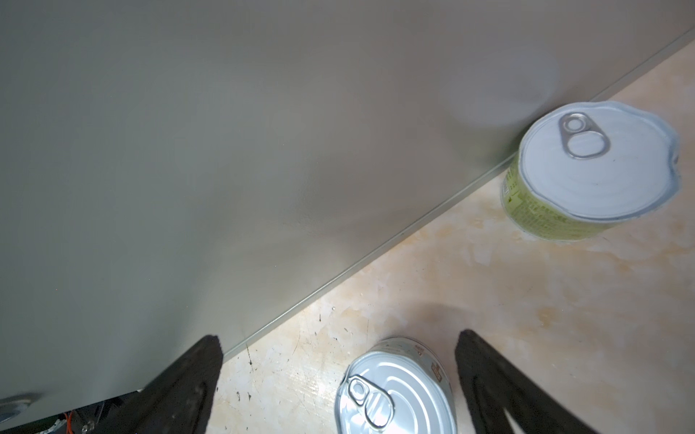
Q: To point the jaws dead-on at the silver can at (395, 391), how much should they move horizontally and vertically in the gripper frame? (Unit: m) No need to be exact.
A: right 0.04; down 0.08
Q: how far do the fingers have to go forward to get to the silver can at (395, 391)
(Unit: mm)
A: 26
